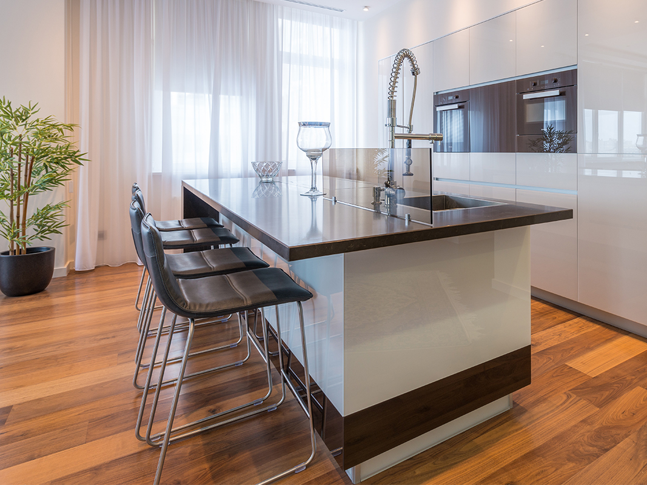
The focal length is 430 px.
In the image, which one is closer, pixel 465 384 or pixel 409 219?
pixel 409 219

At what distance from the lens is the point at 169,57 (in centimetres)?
429

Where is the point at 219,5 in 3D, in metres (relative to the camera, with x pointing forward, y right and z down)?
(4.47, -1.08, -2.46)

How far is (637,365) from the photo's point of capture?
7.16 ft

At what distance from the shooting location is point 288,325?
6.41ft

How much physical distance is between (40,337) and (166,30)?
123 inches

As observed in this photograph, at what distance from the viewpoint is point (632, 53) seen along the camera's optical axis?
2.34 m

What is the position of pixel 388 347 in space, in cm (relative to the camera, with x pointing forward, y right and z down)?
(144, 22, 36)

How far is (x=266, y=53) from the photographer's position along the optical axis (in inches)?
186

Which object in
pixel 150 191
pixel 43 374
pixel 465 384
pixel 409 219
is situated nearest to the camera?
pixel 409 219

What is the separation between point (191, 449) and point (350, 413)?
661 mm

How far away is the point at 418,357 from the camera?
4.93 feet

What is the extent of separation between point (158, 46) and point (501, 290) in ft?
13.3

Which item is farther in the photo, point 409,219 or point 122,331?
point 122,331

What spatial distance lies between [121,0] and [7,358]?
11.1ft

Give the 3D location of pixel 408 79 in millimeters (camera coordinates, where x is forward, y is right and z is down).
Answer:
(4272, 854, -1634)

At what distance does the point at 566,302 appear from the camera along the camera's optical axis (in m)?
3.00

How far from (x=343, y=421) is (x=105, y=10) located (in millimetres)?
4341

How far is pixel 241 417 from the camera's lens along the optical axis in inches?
70.5

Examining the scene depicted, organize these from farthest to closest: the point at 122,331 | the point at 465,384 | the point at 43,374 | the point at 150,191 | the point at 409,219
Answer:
the point at 150,191, the point at 122,331, the point at 43,374, the point at 465,384, the point at 409,219

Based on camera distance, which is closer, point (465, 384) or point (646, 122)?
point (465, 384)

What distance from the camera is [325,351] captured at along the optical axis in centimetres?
150

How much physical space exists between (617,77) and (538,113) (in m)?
0.54
